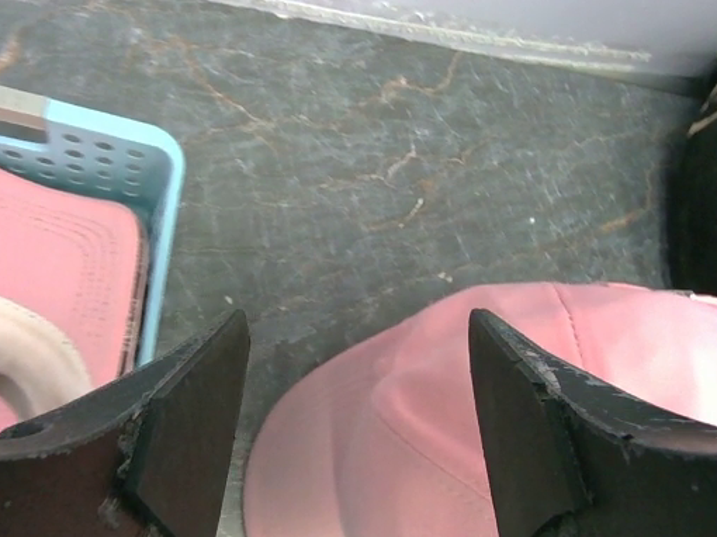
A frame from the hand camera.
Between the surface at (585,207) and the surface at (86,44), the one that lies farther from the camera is the surface at (585,207).
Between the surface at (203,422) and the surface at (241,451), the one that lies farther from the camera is the surface at (241,451).
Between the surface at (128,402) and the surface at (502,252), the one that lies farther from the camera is the surface at (502,252).
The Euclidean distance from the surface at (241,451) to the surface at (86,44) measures 0.278 metres.
